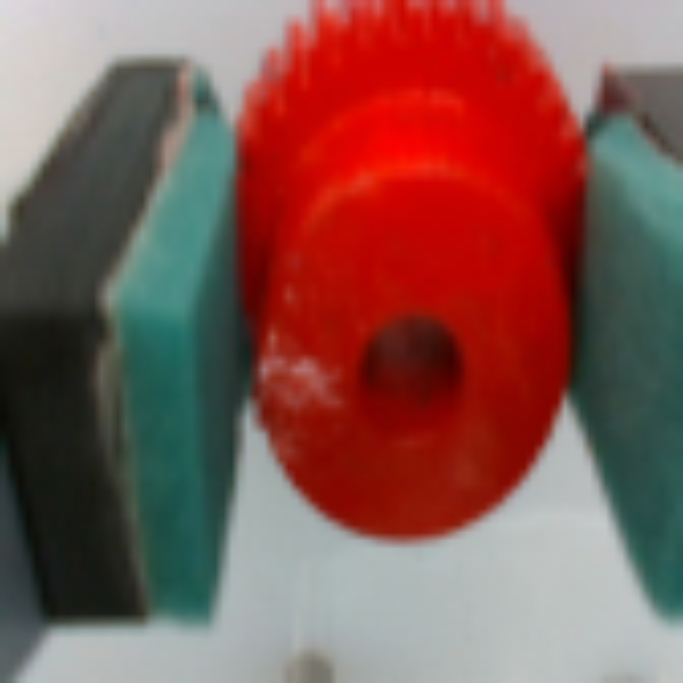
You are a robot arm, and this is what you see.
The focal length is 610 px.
What's the camera depth reading for the spot at (93, 44), in cm? Tell me briefly. -> Looks like 21.3 cm.
